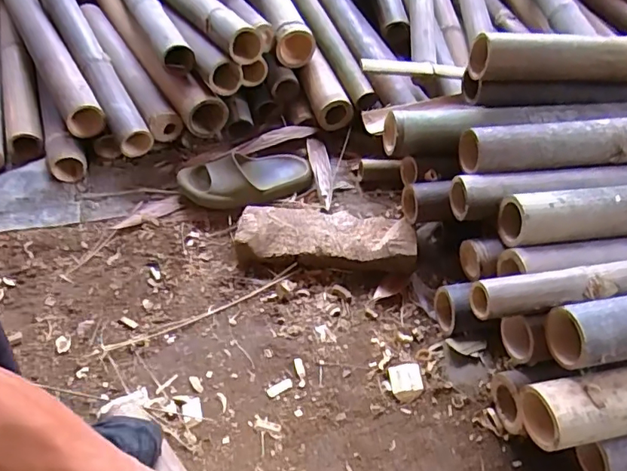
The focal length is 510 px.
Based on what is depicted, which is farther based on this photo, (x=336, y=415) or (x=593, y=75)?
(x=593, y=75)

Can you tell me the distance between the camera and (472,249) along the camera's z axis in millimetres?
761

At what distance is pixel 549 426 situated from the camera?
572mm

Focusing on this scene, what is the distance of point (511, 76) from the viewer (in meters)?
0.840

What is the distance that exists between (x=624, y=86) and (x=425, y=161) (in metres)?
0.390

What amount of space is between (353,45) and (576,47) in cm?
44.9

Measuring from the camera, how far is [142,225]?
2.919 ft

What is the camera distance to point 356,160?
3.329 feet

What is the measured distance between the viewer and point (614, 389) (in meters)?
0.571

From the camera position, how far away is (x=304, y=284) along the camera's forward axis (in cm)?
83.7

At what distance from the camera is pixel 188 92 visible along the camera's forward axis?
920mm

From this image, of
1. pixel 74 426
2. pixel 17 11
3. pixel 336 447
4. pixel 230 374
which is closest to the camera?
pixel 74 426

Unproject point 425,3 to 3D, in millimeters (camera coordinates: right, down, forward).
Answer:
(234, -485, 1071)

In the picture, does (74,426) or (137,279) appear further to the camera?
(137,279)

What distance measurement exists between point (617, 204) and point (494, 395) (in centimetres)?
31.1

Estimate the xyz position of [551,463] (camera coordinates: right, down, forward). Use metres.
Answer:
(0.303, 0.291, 0.646)

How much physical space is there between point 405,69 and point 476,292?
18.91 inches

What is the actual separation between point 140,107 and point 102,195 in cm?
17.0

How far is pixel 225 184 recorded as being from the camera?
92.1 centimetres

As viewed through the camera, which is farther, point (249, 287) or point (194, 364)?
point (249, 287)

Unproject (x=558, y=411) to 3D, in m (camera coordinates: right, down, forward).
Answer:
(0.269, 0.193, 0.555)

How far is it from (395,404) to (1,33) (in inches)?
42.71

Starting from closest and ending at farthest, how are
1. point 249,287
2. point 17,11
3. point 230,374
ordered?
1. point 230,374
2. point 249,287
3. point 17,11
